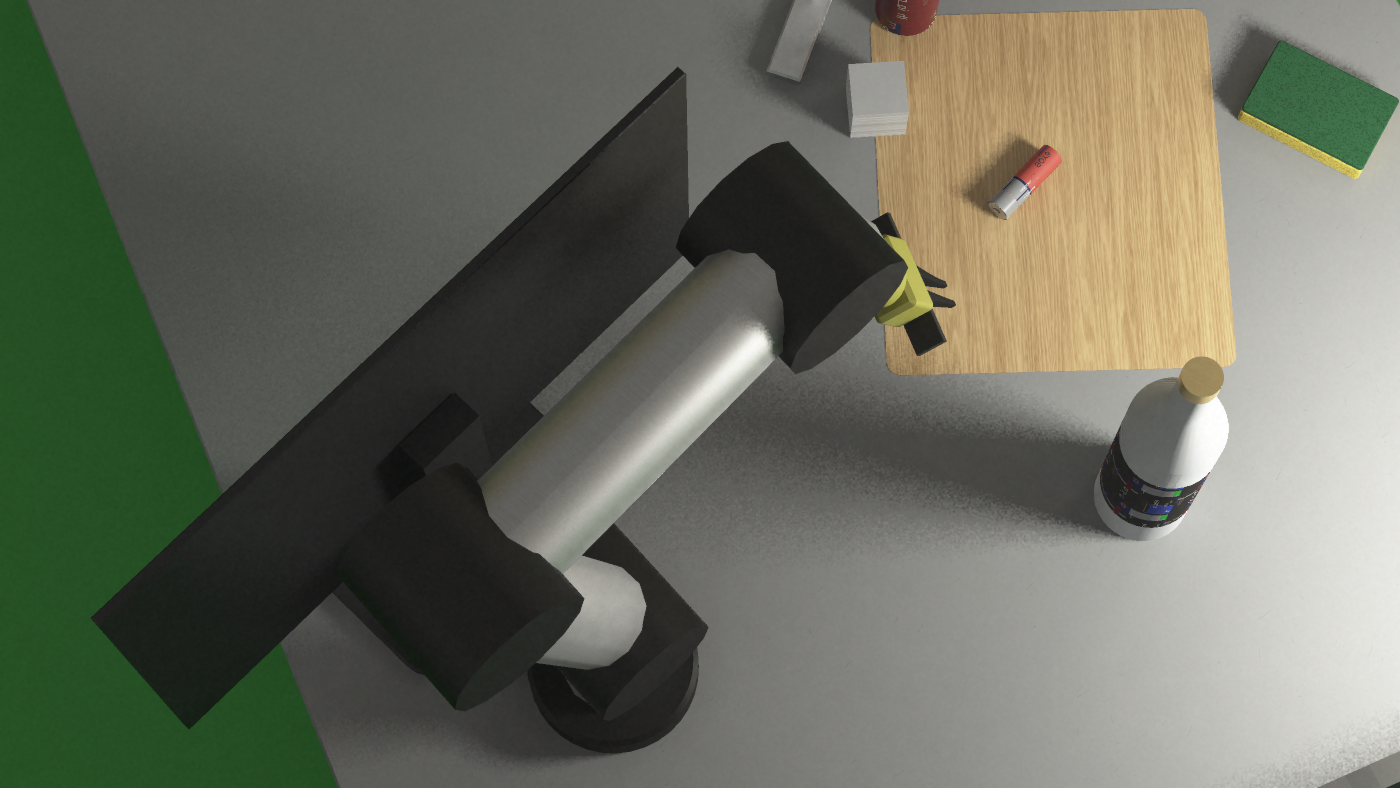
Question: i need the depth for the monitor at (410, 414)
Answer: 1.98 m

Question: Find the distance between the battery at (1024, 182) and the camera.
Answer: 2.34 m

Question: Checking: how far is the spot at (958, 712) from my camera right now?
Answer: 2.23 m

